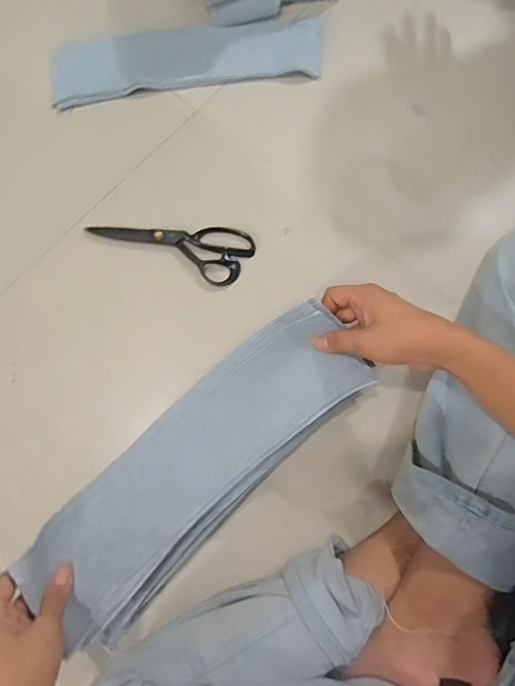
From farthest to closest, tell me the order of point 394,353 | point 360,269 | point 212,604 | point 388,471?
point 360,269
point 388,471
point 212,604
point 394,353

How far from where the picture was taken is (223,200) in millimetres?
642

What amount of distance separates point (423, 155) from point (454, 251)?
6.00 inches

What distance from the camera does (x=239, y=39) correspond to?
0.720 meters

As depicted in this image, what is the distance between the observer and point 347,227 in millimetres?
630

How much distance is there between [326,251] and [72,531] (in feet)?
1.480

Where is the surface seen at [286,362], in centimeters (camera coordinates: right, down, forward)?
(3.1, 2.1, 49.3)

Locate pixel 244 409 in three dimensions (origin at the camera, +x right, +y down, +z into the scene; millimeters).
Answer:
(-14, 71, 497)

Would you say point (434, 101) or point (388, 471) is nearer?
point (388, 471)

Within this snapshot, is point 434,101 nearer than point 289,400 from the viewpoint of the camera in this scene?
No

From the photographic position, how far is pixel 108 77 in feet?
2.257

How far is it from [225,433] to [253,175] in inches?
14.06

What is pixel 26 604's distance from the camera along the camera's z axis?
1.356 ft

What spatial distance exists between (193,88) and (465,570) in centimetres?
70.5

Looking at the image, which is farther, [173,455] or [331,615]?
[173,455]

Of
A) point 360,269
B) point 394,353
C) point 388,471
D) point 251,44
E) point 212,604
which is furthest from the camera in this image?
point 251,44

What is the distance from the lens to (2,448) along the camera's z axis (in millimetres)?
585

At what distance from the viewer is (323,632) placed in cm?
42.6

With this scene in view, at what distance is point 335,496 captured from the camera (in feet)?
1.789

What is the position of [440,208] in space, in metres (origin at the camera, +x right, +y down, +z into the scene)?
(0.245, -0.181, 0.626)

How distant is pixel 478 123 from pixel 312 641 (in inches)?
27.21

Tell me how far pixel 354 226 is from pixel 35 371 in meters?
0.460

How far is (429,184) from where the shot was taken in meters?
0.635
